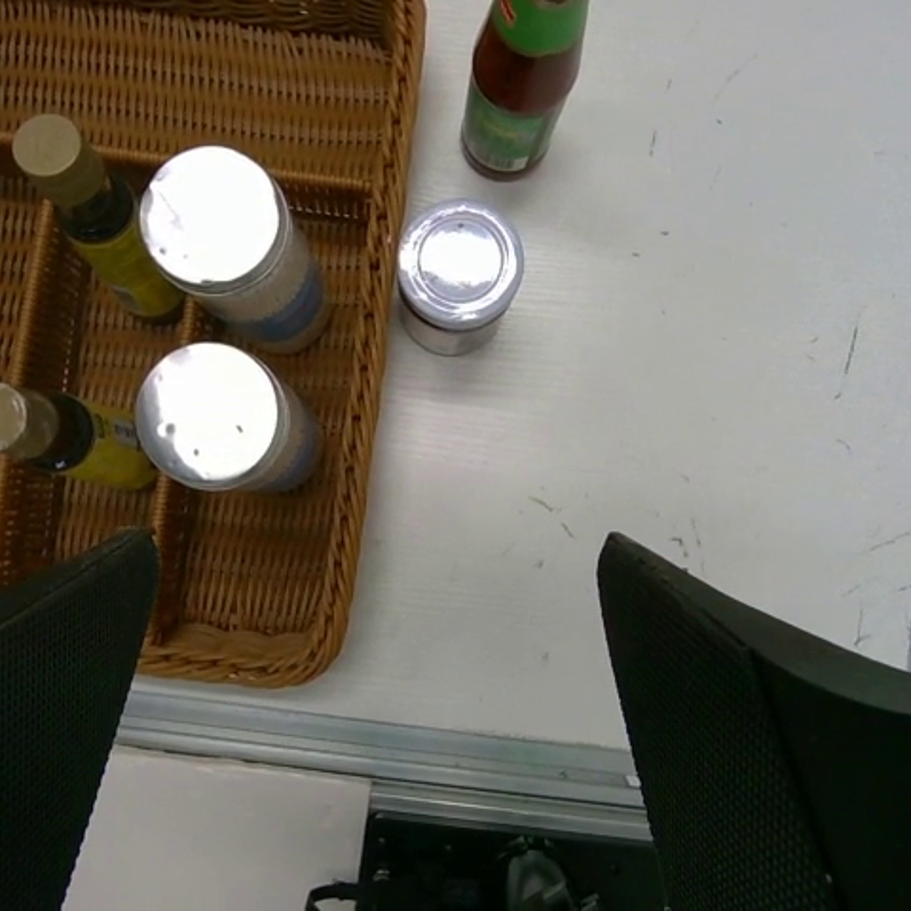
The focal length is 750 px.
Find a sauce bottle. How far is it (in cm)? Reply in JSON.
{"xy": [530, 42], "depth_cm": 32.1}
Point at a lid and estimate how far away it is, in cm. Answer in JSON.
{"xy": [464, 251], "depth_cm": 35.6}
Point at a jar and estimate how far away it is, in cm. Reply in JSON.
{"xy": [219, 228], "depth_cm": 29.5}
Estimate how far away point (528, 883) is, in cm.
39.0
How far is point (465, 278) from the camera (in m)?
0.356
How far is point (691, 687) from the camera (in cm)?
10.1
